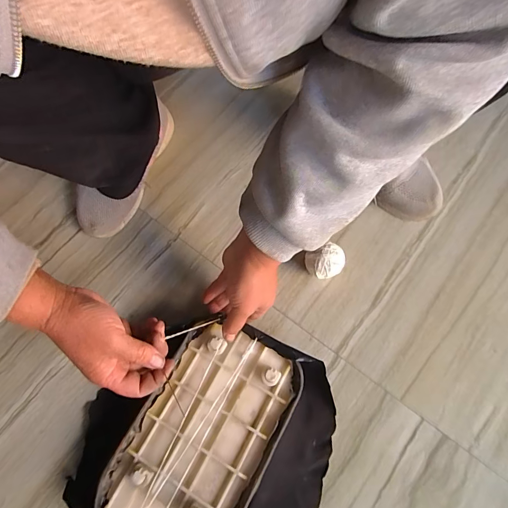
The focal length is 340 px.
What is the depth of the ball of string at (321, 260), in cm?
47.2
